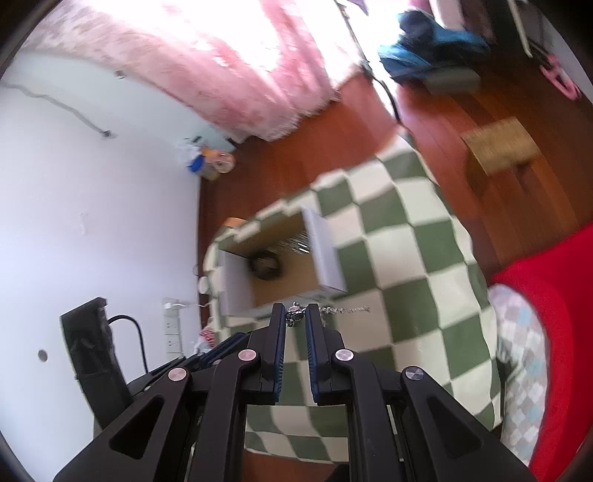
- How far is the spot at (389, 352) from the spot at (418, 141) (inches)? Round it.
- roughly 35 in
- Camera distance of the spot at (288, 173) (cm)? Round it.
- roughly 112 cm
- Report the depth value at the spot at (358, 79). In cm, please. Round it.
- roughly 104 cm
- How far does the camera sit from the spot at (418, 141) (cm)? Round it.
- roughly 78 cm
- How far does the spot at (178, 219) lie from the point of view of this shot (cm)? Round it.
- roughly 120 cm
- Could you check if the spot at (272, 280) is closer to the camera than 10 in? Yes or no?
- no
